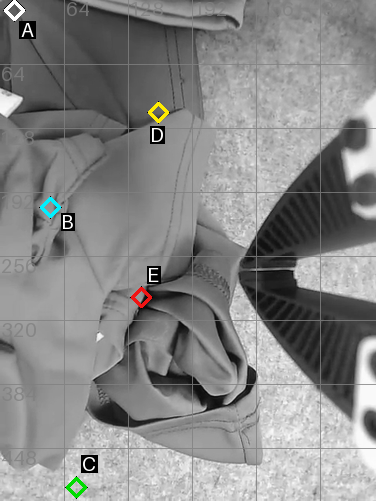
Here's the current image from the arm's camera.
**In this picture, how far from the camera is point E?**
182 millimeters

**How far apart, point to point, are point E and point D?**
112 millimeters

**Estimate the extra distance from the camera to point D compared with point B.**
49 millimeters

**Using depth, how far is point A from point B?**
116 millimeters

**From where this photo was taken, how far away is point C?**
234 millimeters

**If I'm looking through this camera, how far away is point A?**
189 millimeters

